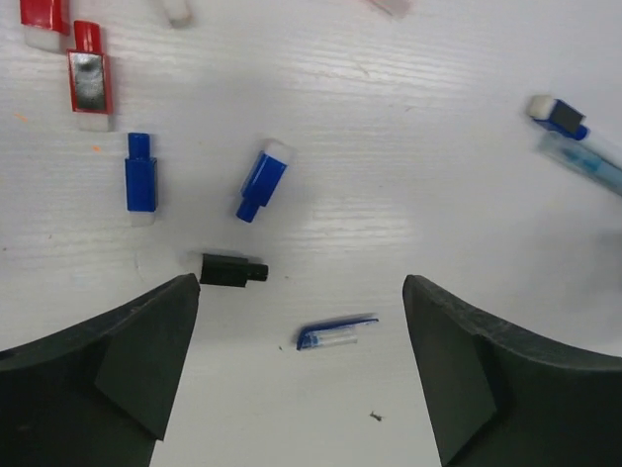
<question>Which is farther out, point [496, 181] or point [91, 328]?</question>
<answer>point [496, 181]</answer>
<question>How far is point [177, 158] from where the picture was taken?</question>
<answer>about 17.8 cm</answer>
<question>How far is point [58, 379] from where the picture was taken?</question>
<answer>about 7.1 cm</answer>
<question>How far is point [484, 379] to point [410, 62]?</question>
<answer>about 15.9 cm</answer>
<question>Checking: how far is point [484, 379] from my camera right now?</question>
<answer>about 7.9 cm</answer>
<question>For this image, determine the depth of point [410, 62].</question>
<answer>about 19.0 cm</answer>
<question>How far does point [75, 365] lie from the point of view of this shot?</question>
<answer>about 7.5 cm</answer>
